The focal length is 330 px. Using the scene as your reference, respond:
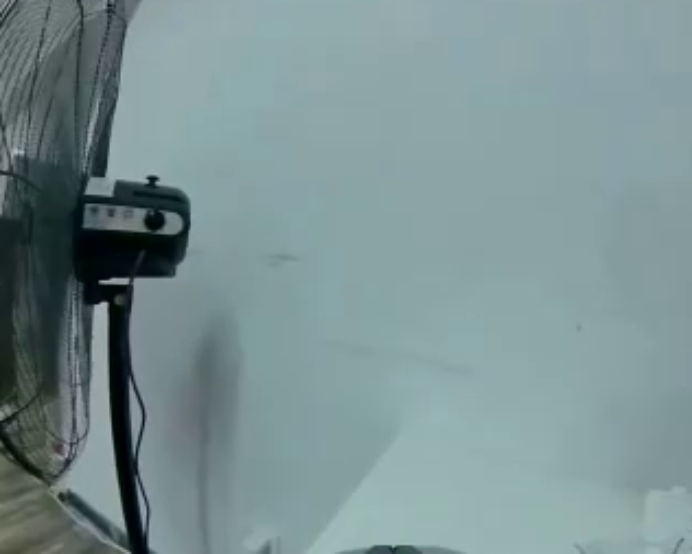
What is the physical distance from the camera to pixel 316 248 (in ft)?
2.10

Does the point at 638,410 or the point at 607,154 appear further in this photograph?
the point at 607,154

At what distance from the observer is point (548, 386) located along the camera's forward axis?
45.2cm

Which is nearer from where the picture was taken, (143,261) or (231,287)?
(143,261)

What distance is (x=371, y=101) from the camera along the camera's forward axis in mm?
652

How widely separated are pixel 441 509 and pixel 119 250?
0.54 metres

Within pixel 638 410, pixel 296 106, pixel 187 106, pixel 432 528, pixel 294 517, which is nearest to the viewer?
pixel 432 528

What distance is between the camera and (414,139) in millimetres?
608

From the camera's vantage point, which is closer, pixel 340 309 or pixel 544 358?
pixel 544 358

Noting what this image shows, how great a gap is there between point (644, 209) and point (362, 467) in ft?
2.24

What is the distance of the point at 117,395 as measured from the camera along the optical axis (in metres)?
0.49

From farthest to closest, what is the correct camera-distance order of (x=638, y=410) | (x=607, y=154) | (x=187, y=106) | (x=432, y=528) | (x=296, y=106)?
(x=187, y=106) → (x=296, y=106) → (x=607, y=154) → (x=638, y=410) → (x=432, y=528)

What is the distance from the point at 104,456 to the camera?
845 millimetres

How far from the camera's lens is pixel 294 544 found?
0.57m

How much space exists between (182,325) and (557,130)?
84.8 centimetres

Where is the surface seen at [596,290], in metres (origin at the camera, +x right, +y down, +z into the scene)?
(0.396, -0.003, 0.455)

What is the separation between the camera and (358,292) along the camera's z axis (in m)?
0.60

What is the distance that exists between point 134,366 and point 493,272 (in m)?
0.89

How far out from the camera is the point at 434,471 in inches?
15.15

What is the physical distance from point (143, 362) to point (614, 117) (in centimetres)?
114.7

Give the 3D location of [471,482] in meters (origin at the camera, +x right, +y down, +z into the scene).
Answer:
(0.169, 0.268, 0.360)

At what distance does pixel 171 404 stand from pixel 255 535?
1.254 ft

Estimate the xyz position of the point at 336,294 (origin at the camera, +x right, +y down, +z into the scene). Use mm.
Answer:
(-18, 31, 611)
